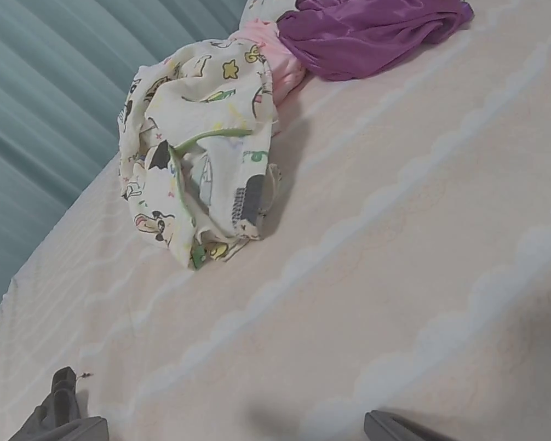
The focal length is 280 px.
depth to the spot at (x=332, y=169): 20.1 cm
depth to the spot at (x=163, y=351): 17.0 cm
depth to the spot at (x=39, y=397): 22.6 cm
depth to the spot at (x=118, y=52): 116.7 cm
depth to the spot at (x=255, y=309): 15.4 cm
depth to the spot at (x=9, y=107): 103.7 cm
